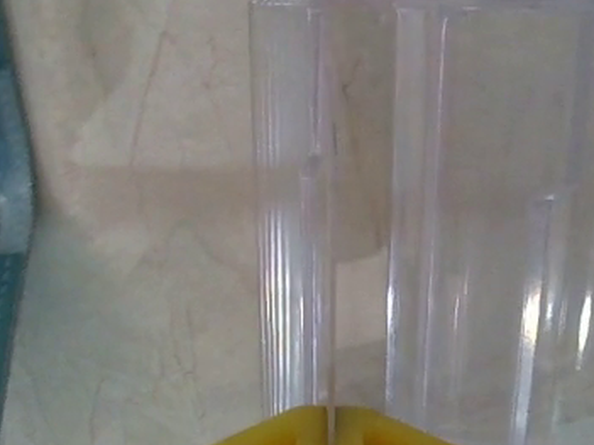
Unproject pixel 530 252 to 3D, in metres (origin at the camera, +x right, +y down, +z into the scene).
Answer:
(0.051, 0.007, 0.144)

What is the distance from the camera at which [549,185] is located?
0.454 feet

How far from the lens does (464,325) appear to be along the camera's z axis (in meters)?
0.15

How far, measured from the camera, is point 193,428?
171 mm

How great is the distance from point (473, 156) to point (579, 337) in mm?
49

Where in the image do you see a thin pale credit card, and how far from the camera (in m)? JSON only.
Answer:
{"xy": [329, 346], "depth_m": 0.158}

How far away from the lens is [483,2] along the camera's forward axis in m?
0.13

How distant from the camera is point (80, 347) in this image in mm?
168

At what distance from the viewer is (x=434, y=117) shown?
0.14 m

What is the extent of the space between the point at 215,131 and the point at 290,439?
0.262ft

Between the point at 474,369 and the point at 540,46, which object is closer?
the point at 540,46

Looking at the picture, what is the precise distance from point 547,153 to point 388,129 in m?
0.03

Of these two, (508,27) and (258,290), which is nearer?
(508,27)

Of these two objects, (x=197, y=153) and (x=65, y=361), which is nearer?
(x=197, y=153)

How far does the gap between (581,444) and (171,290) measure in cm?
10.4

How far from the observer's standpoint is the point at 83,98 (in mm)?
147

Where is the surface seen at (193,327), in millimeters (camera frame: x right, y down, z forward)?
(-25, 25, 161)

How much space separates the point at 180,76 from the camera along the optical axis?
142mm

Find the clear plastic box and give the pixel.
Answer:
(566, 210)
